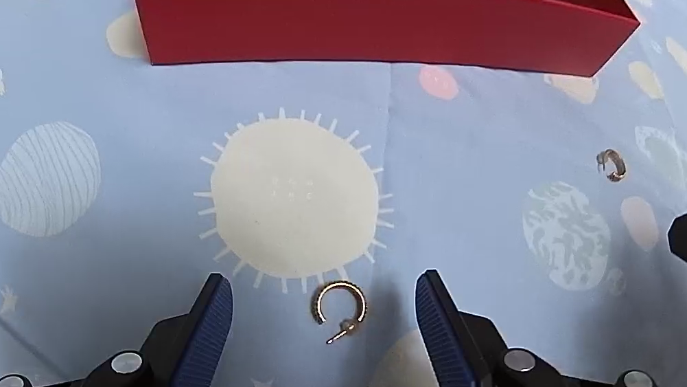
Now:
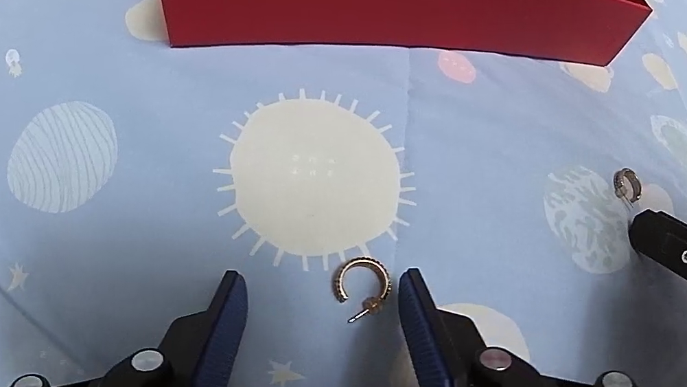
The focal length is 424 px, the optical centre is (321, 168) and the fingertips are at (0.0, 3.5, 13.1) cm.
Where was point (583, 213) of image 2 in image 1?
[562, 230]
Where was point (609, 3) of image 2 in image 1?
[598, 18]
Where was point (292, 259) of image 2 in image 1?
[271, 281]
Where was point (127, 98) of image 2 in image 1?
[108, 119]
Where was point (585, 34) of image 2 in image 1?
[572, 47]
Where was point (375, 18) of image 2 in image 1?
[356, 36]
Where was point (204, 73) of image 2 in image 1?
[184, 93]
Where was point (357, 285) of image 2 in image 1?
[335, 307]
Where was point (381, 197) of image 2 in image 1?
[360, 219]
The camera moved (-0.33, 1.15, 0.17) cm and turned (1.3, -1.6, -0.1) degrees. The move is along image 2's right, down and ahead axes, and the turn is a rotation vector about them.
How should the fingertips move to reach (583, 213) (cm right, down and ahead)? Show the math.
Match in image 1: (562, 230)
Lens distortion: too large to triangulate
Depth by eye ≈ 15.5 cm
Right of the camera ≈ 11.2 cm
Down from the camera ≈ 1.9 cm
Offset = (right, down, depth) − fingertips = (11.2, 1.9, 15.5) − (0.0, 3.5, 13.1) = (11.2, -1.6, 2.4) cm
If I closed now, would that point be between the fingertips? no
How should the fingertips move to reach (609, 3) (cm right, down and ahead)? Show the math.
Match in image 1: (598, 18)
Lens distortion: too large to triangulate
Depth by eye ≈ 15.9 cm
Right of the camera ≈ 13.9 cm
Down from the camera ≈ -8.0 cm
Offset = (right, down, depth) − fingertips = (13.9, -8.0, 15.9) − (0.0, 3.5, 13.1) = (13.9, -11.5, 2.8) cm
If I closed now, would that point be between the fingertips? no
